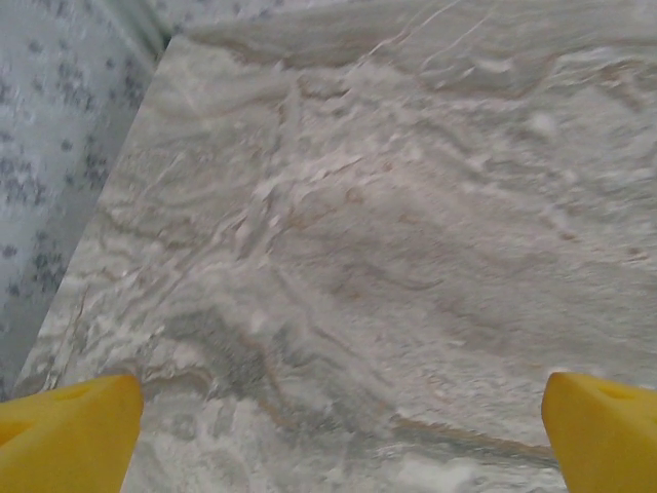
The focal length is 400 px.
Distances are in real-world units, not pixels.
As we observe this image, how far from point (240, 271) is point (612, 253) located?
0.764 feet

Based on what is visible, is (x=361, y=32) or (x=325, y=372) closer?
(x=325, y=372)

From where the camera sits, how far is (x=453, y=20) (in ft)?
1.150

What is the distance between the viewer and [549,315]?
222 mm

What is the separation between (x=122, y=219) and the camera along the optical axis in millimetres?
340

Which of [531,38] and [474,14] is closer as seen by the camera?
[531,38]

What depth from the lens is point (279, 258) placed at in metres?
0.282

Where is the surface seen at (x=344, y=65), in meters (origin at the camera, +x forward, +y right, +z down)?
(0.358, 0.010, -0.162)

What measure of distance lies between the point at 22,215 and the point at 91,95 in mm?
149

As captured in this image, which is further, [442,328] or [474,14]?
[474,14]

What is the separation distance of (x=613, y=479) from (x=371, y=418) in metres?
0.161

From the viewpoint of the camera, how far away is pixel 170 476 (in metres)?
0.233

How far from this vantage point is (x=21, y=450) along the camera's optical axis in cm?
6.1

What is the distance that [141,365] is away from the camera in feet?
0.889

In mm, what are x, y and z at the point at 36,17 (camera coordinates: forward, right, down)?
(361, -269, -207)

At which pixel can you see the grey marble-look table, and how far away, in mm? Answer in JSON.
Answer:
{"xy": [359, 205], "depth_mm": 286}

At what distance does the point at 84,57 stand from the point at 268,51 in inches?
7.51

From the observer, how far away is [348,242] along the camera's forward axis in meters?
0.274
